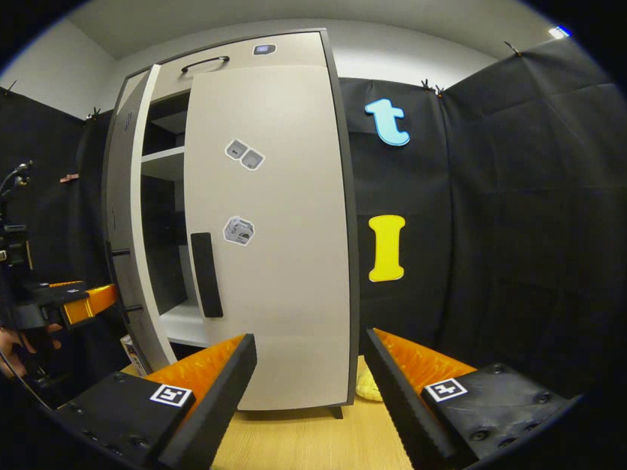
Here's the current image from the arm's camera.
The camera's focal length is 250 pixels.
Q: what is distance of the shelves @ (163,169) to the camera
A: about 495 millimeters
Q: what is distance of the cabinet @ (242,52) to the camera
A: about 366 millimeters
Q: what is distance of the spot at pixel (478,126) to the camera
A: about 806 millimeters
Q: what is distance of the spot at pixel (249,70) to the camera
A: about 347 millimeters
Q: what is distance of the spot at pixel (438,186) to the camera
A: about 1072 millimeters
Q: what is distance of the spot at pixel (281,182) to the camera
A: about 367 millimeters
